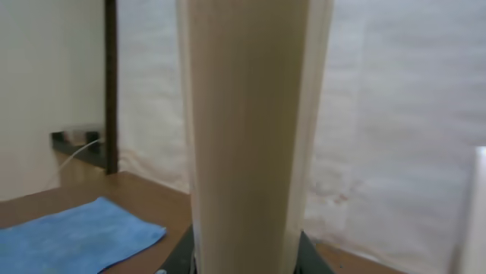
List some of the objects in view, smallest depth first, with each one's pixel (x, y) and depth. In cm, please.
white curtain: [402, 118]; 42.6 cm
blue cloth: [90, 237]; 52.0 cm

